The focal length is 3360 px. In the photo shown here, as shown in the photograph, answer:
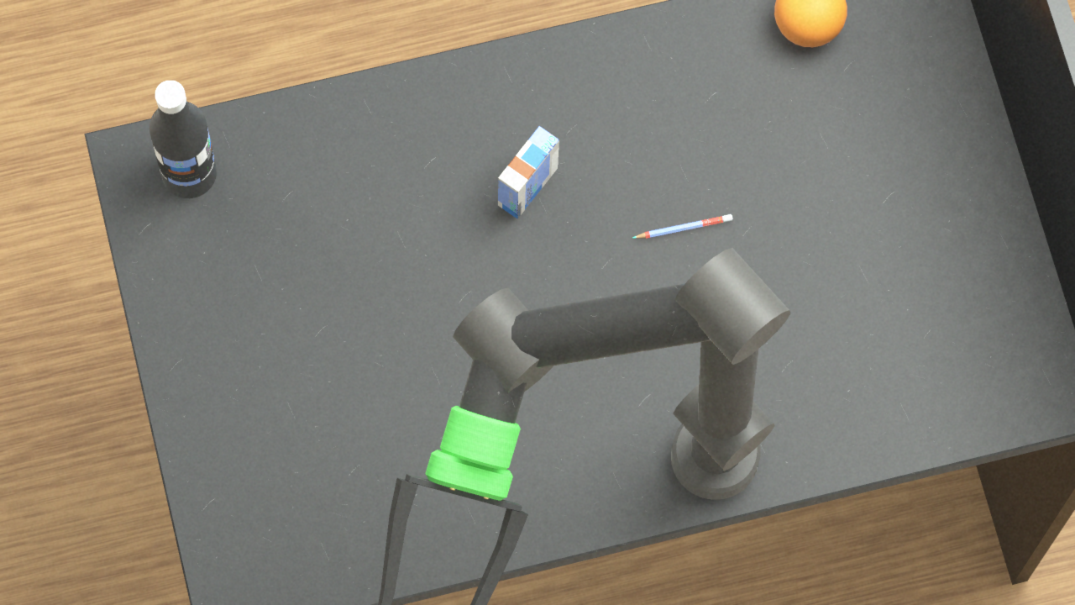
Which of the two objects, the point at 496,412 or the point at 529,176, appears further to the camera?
the point at 529,176

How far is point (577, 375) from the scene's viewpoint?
3.582 m

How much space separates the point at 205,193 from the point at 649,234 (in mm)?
483

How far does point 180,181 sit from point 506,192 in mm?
348

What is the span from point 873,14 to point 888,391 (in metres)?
0.434

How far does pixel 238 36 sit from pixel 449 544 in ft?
3.733

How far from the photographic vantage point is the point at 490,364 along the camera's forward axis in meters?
3.109

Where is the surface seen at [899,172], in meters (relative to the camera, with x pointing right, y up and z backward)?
(0.395, 0.141, -3.658)

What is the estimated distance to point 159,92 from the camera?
3427 millimetres

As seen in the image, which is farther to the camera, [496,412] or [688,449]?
[688,449]

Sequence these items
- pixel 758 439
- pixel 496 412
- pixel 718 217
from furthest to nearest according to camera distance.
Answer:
1. pixel 718 217
2. pixel 758 439
3. pixel 496 412

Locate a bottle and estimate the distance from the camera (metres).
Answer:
(181,143), 3.493 metres

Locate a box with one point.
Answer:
(528, 172)

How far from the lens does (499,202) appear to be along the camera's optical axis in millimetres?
3628

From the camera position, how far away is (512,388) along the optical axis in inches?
122.49

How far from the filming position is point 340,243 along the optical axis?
362.4cm

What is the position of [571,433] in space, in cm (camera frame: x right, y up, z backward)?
(3.6, -13.8, -356.2)

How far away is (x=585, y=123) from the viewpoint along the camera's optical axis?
12.042 feet

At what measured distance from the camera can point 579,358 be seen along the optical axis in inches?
121.23
